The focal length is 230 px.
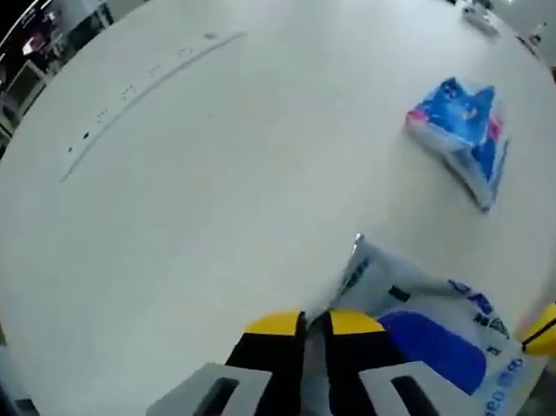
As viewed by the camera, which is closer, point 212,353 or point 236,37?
point 212,353

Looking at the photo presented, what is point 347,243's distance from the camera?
0.141 m

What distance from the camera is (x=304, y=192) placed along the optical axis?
154 millimetres

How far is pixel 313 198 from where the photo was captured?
153 millimetres

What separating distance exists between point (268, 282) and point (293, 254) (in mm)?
24

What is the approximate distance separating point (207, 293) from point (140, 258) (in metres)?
0.061

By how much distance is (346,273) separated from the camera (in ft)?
0.439

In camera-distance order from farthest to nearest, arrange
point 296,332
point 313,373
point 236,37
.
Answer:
1. point 236,37
2. point 313,373
3. point 296,332

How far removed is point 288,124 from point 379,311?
0.490 feet

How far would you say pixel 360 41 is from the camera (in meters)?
0.217

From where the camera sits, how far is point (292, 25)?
0.235 metres

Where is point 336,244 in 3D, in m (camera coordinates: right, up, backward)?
(0.037, -0.023, -0.142)

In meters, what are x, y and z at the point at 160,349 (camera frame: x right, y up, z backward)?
(-0.087, -0.098, -0.125)

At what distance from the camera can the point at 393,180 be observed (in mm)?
153

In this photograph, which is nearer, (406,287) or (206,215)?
(406,287)

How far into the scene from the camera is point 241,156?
6.59 inches

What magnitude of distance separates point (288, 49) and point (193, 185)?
18.2 cm

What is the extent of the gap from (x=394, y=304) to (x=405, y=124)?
0.149 m

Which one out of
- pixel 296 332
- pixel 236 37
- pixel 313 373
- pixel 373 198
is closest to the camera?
pixel 296 332

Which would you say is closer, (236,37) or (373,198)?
(373,198)

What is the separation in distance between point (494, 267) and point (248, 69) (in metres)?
0.297

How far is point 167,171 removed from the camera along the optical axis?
16.9cm

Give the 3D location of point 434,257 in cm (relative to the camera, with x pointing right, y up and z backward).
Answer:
(10.9, -3.5, -13.2)
